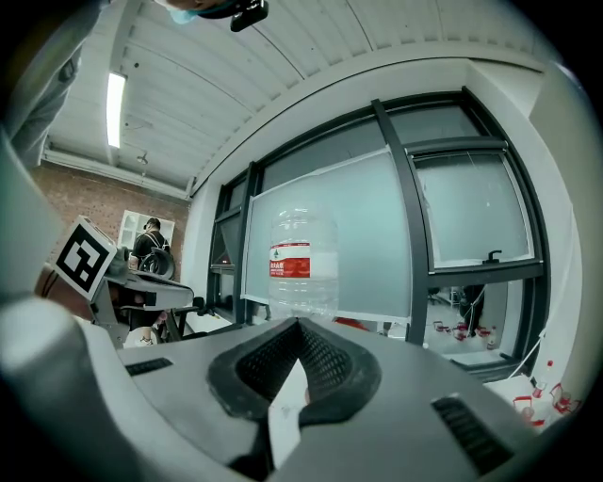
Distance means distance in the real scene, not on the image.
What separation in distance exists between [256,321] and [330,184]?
5.329ft

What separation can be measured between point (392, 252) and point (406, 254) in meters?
0.087

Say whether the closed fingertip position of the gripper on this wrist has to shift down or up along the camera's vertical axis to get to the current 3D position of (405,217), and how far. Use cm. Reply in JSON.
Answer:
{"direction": "up", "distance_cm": 23.3}

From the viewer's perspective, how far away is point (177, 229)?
7.970 ft

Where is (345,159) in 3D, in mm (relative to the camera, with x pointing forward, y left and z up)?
(1129, -391, 780)

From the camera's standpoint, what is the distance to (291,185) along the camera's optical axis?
1361 millimetres

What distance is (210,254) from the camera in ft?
6.790

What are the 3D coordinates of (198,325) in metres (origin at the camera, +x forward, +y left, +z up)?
(1.485, 1.351, -1.031)

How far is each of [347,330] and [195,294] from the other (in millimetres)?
2515

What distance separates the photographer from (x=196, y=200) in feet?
7.776

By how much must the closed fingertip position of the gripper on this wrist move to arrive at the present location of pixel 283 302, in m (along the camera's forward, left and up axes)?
(0.293, 0.047, -0.112)

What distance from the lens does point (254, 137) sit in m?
1.384

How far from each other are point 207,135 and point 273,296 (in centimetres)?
233.5

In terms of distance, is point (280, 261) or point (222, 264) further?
point (222, 264)

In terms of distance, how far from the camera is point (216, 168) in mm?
1953

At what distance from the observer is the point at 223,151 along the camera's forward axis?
5.588ft

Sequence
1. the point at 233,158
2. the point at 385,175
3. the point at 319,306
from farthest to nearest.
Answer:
1. the point at 233,158
2. the point at 385,175
3. the point at 319,306

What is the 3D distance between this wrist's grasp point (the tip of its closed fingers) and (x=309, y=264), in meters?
0.282

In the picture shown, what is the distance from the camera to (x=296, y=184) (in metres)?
1.328

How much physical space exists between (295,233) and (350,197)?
0.777m

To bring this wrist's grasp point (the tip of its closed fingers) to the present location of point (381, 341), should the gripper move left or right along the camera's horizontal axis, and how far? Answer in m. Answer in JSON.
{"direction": "right", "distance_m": 0.051}

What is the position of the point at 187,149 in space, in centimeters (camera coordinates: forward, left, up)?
(161.4, 177.3, 152.5)

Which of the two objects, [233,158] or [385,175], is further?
[233,158]

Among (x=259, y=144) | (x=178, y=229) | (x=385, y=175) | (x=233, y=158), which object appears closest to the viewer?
(x=385, y=175)

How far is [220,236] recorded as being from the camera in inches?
81.73

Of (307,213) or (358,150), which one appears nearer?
(307,213)

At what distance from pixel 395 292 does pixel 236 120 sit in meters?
2.380
